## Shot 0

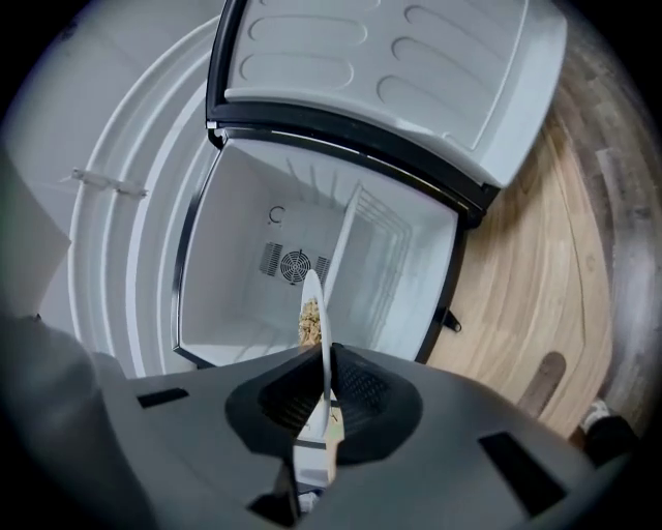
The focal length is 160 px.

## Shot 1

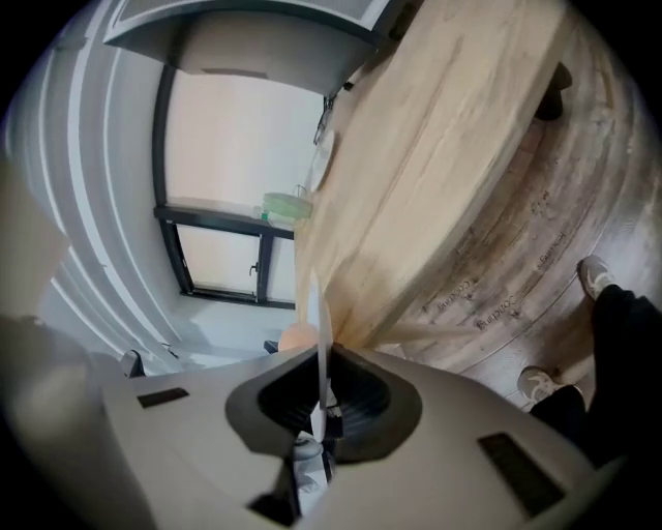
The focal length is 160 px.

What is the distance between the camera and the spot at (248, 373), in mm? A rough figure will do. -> 62
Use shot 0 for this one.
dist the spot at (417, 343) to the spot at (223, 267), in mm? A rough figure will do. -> 411
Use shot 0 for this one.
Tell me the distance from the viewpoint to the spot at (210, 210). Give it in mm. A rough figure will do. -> 216
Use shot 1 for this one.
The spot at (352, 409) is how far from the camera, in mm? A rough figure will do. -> 74
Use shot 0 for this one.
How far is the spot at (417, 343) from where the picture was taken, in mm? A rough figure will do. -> 239
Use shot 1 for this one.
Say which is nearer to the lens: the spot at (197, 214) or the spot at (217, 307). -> spot at (197, 214)
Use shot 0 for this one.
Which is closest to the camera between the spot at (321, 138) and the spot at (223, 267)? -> spot at (321, 138)
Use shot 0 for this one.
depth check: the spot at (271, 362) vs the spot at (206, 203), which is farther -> spot at (206, 203)
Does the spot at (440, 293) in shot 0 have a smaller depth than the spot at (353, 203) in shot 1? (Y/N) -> N
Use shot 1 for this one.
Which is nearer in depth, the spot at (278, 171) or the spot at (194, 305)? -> spot at (278, 171)
